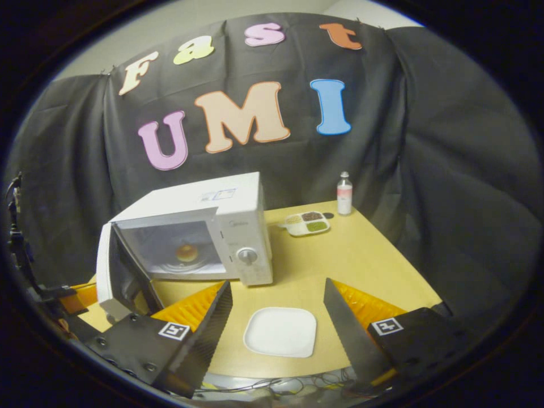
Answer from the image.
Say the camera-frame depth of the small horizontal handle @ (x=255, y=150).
I can't see the small horizontal handle here.

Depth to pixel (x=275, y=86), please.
about 599 millimeters

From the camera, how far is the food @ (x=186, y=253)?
about 501 millimeters

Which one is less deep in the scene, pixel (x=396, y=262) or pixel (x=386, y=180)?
pixel (x=396, y=262)

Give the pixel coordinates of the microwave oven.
(x=229, y=209)

